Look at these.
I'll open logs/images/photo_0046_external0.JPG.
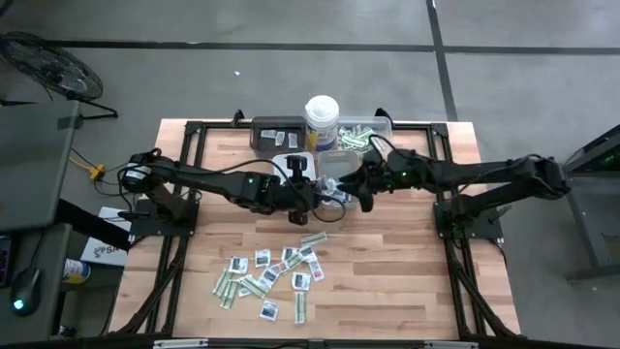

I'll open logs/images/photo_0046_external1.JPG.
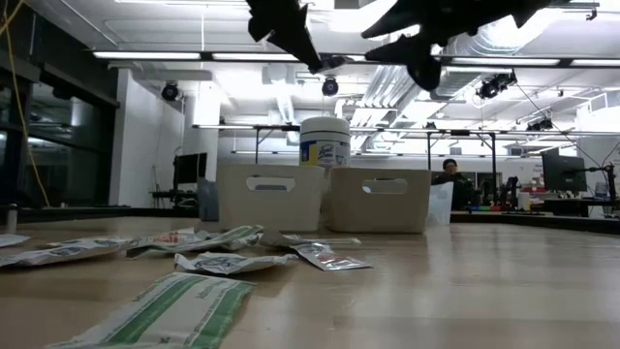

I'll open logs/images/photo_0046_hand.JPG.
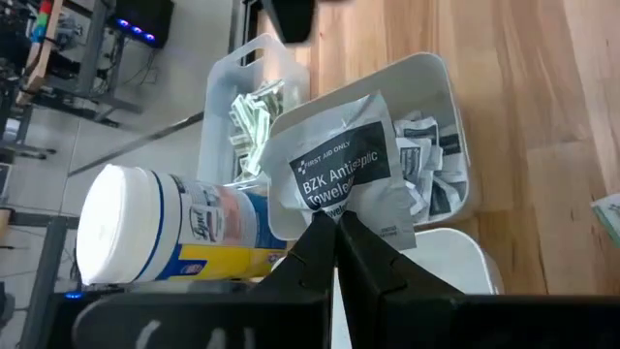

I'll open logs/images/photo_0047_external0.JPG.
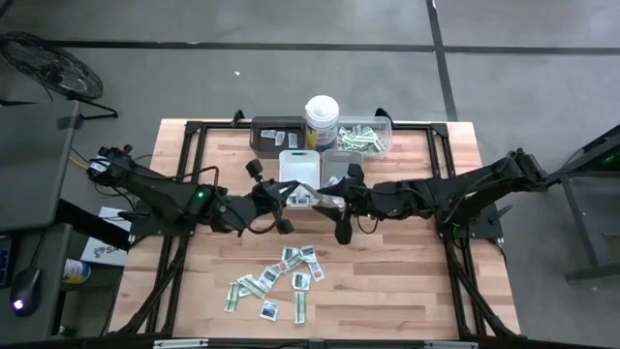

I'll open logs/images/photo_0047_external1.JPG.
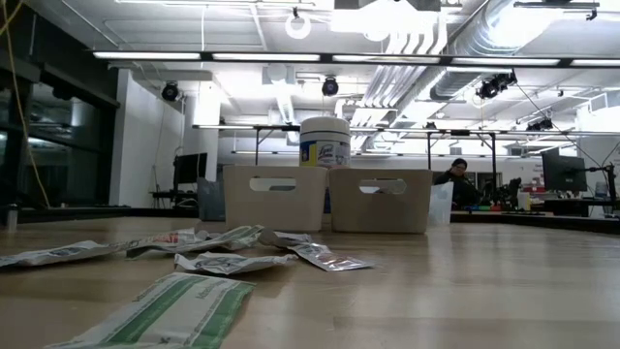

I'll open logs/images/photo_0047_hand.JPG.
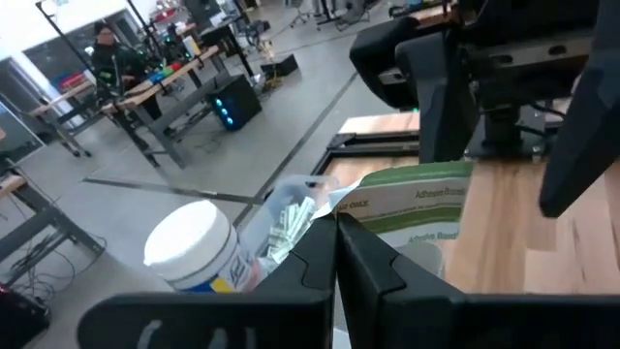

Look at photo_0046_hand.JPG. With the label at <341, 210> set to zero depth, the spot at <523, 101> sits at 17 centimeters.
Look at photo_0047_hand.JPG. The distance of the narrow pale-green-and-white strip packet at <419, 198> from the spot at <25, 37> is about 632 centimeters.
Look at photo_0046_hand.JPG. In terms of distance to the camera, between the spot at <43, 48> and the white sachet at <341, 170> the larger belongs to the spot at <43, 48>.
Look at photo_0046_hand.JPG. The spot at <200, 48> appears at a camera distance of 256 centimeters.
